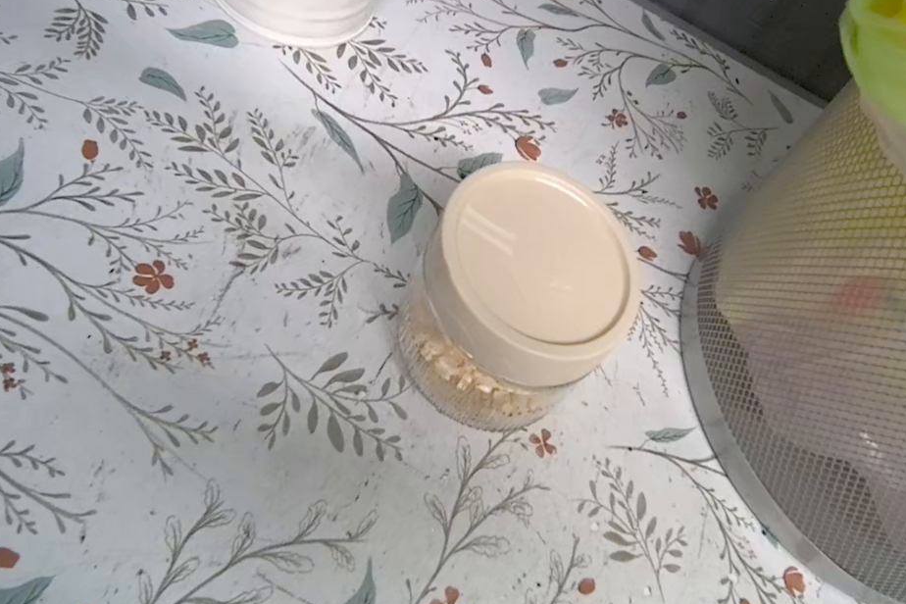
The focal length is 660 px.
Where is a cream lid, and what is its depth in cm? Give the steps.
Pixel: (530, 258)
Edges: (448, 200), (614, 349)
Apparent size = √((614 − 448)² + (349 − 200)²) = 223 px
Physical size ≈ 7.6 cm
Distance = focal length × physical size / apparent size = 660 × 7.6 / 223 = 22.5 cm
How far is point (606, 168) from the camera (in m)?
0.383
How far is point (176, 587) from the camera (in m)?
0.217
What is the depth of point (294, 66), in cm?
34.0
